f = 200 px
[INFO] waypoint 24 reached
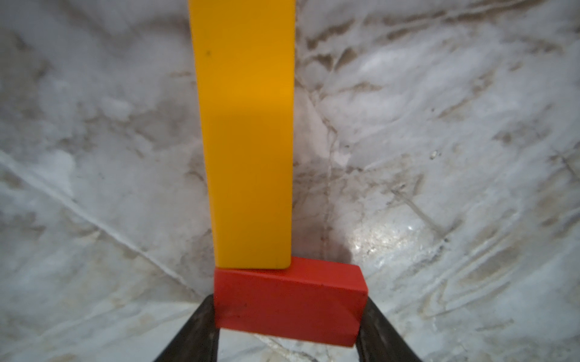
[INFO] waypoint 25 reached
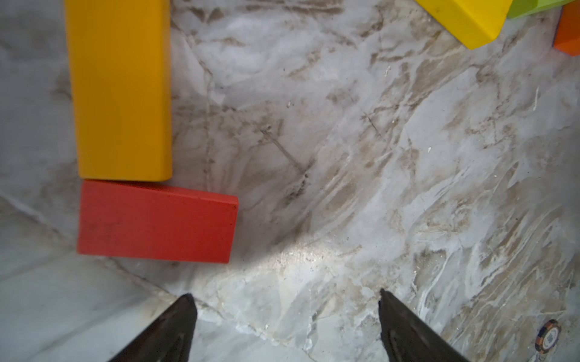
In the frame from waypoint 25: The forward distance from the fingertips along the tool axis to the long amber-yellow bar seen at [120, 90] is 2.5 cm.
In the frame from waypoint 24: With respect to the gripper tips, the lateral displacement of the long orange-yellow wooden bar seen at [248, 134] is 1.2 cm left.
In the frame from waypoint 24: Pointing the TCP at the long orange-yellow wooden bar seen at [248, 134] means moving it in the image up.
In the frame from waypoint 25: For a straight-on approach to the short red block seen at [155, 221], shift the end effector 5.8 cm left and 3.5 cm up.
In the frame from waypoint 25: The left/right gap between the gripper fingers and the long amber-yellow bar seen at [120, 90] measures 6.5 cm left.
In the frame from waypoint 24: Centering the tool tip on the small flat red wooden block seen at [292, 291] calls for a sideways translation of 0.2 cm right.
